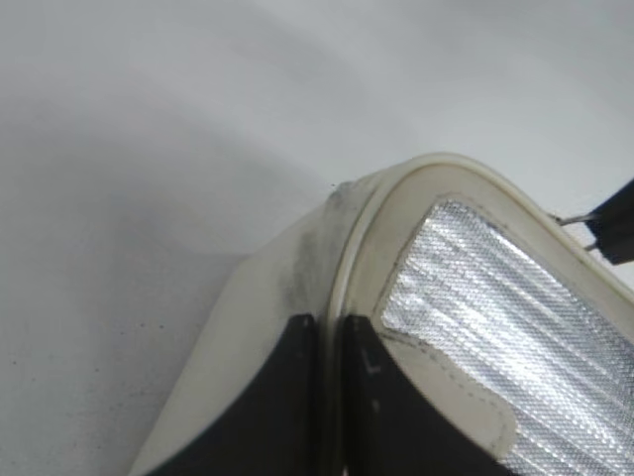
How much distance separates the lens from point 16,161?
0.248 meters

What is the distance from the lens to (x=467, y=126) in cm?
35.3

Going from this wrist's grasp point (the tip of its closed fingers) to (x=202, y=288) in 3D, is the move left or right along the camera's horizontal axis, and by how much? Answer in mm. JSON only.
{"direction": "left", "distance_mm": 64}

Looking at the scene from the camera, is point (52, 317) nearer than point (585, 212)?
Yes

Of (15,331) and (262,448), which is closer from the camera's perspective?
(262,448)

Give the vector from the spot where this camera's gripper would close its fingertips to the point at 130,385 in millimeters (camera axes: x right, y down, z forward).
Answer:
(-93, 43, 117)

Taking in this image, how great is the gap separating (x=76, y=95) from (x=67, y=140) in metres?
0.027

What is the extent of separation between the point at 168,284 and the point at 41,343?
2.45 inches

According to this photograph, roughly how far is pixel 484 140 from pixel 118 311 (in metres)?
0.268

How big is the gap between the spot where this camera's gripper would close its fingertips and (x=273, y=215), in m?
0.172

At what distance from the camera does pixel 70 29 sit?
0.277 metres

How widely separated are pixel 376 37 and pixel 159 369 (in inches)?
10.23

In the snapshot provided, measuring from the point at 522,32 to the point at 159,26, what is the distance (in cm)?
28.4

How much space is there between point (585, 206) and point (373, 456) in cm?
36.4

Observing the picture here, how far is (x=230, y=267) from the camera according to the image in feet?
0.880

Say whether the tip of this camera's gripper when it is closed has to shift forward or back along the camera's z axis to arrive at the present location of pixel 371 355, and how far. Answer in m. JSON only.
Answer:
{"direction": "back", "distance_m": 0.024}

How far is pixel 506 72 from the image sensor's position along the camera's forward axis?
38.1 cm

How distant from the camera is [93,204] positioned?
25.4 centimetres

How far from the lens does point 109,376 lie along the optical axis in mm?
235

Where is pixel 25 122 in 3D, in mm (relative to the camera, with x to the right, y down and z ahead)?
(-151, -51, 255)

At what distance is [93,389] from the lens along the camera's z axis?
0.231m

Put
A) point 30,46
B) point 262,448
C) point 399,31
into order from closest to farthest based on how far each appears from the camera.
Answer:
point 262,448, point 30,46, point 399,31

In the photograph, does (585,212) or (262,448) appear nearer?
(262,448)

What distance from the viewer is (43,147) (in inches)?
10.00

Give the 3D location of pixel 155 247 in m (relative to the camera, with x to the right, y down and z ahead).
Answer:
(-0.086, 0.014, 0.258)

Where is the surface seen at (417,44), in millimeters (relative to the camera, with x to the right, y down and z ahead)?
(74, -130, 360)

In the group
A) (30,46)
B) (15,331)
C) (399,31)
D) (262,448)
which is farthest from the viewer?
(399,31)
